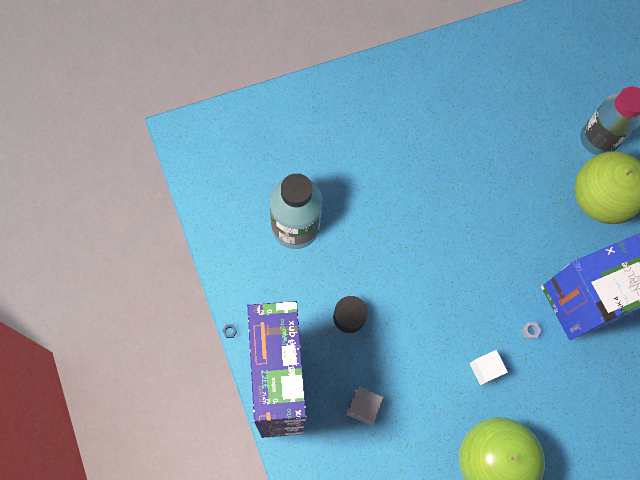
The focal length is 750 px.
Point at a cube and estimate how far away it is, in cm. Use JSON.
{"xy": [364, 405], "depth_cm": 73.3}
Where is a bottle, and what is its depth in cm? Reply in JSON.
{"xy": [295, 211], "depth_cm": 72.6}
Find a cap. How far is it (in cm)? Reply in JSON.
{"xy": [350, 314], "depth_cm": 76.4}
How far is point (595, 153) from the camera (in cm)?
85.7
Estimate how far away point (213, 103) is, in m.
0.86
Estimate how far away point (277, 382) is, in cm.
58.1
